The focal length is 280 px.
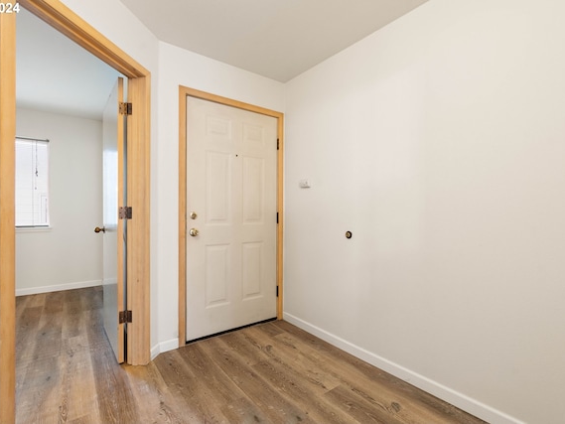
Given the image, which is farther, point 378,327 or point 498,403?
point 378,327

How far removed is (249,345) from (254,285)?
56 centimetres

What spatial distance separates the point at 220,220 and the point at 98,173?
9.12 feet

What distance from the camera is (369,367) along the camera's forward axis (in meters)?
1.99

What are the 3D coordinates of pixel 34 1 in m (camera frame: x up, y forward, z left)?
(0.92, 1.26, 1.08)

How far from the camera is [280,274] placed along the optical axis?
291 centimetres

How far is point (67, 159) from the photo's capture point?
399 cm

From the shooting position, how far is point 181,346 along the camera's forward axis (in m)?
2.31

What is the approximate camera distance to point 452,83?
159 centimetres

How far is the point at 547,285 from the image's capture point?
1258mm

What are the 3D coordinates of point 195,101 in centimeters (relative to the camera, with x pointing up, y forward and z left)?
(93, 239, 74)

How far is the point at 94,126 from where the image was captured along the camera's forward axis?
4181 mm

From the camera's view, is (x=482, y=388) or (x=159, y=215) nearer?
(x=482, y=388)

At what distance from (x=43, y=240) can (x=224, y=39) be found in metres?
3.71

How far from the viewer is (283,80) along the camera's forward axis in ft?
9.35

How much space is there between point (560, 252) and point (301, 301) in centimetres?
194

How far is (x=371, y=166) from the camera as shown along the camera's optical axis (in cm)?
204

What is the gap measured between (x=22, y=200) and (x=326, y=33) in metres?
4.27

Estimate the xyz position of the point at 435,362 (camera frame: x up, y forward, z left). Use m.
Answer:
(-0.92, 1.67, -0.93)

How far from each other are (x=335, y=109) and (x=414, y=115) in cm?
74

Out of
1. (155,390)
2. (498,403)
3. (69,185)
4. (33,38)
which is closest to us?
(498,403)

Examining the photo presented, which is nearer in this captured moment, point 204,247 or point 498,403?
point 498,403

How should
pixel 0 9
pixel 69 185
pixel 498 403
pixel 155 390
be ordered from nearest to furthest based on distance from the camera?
pixel 0 9 < pixel 498 403 < pixel 155 390 < pixel 69 185
